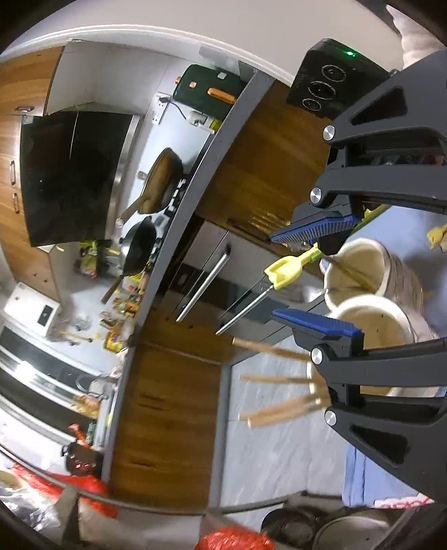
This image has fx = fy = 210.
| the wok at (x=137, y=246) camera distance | 39.4 inches |
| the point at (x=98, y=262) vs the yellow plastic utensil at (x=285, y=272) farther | The point at (x=98, y=262) |
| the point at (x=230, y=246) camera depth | 26.4 inches |
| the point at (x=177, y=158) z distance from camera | 29.9 inches |
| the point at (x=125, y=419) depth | 37.6 inches |
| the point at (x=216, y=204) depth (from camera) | 22.1 inches |
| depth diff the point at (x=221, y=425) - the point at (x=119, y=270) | -15.7 inches |
